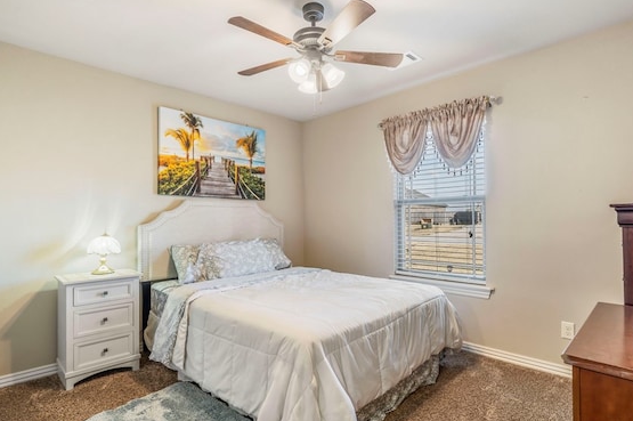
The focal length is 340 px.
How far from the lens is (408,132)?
3367 mm

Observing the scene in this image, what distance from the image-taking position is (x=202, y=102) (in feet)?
11.9

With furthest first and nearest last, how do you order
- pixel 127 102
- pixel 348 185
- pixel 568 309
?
pixel 348 185 > pixel 127 102 > pixel 568 309

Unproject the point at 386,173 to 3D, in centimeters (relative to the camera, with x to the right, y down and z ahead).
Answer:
(74, -39, 362)

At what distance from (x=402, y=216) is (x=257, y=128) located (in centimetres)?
197

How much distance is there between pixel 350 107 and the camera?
398 centimetres

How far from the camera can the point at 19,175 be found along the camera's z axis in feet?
8.50

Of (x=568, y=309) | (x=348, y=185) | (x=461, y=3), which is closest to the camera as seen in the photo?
(x=461, y=3)

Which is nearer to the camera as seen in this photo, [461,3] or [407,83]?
[461,3]

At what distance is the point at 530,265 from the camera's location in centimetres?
268

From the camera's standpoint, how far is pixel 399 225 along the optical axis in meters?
3.55

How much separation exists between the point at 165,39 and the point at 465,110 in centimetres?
246

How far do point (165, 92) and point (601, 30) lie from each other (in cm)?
360

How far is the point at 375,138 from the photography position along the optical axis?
3.72 meters

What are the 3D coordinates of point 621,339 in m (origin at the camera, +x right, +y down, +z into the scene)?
(0.97, 0.41, 1.07)

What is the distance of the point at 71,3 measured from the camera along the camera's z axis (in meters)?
2.11

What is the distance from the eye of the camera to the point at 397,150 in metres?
3.44

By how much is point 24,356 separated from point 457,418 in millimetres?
3085

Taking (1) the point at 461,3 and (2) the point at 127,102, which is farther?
(2) the point at 127,102

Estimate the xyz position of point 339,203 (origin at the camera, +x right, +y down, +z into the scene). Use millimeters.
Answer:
(278, -81, 4087)

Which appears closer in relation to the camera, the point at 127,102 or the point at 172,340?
the point at 172,340

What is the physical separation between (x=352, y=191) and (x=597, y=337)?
296 cm

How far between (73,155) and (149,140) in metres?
0.63
